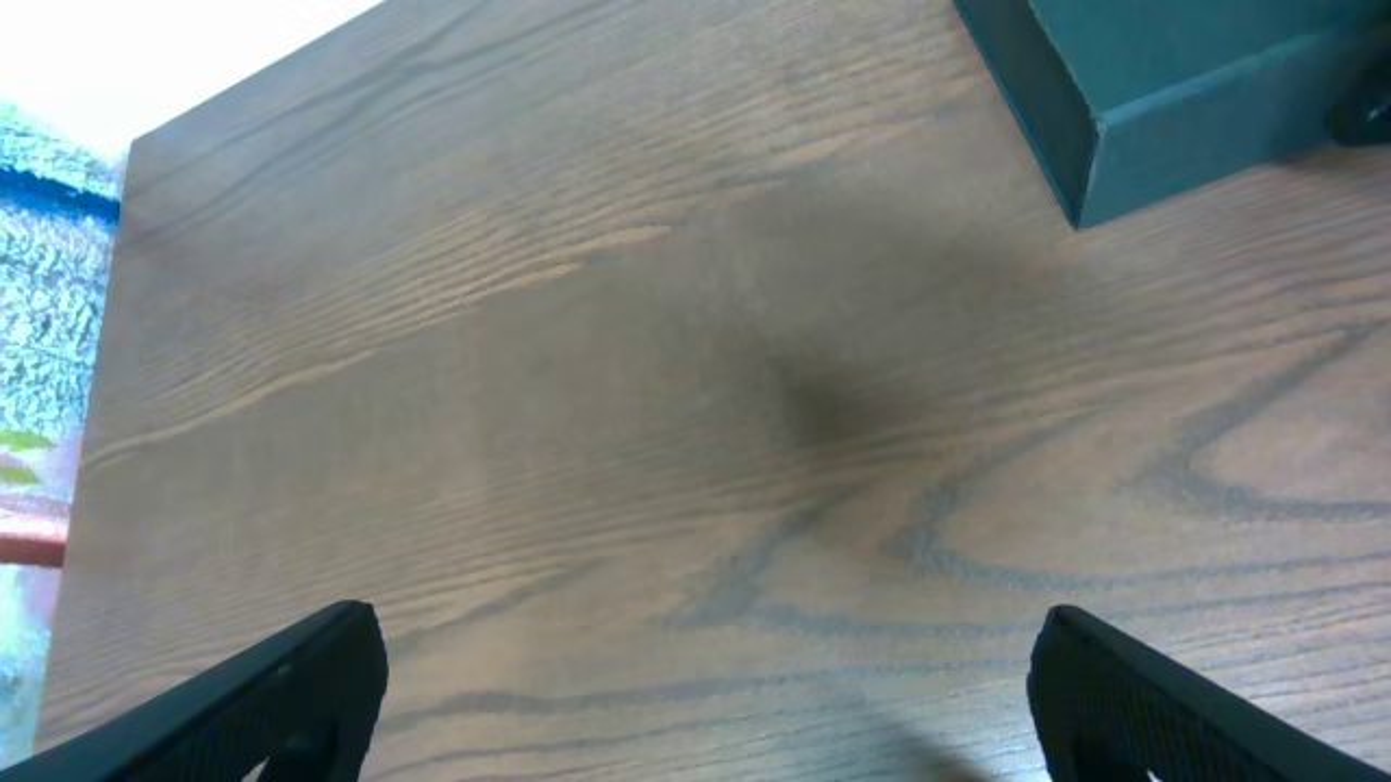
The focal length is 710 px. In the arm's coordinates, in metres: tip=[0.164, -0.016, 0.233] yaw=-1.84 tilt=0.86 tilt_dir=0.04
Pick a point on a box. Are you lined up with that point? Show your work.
Box: at (1166, 90)
Spot straight below the gripper: (880, 651)
Error right in the picture ≈ 0.130 m
Error up in the picture ≈ 0.202 m
Picture right, in the arm's axes = (cos(yaw), sin(yaw)) = (cos(-1.84), sin(-1.84)) = (-0.266, -0.964)
Picture up, in the arm's axes = (-sin(yaw), cos(yaw)) = (0.964, -0.266)
Move = error right × picture right + error up × picture up = 0.130 × (-0.266, -0.964) + 0.202 × (0.964, -0.266) = (0.160, -0.179) m
Target = tip + move = (0.164, -0.016) + (0.160, -0.179) = (0.324, -0.195) m
Distance to move = √(0.160² + (-0.179)²) = 0.240 m
Lined up (within 0.02 m)? 0.240 ≥ 0.02, so no
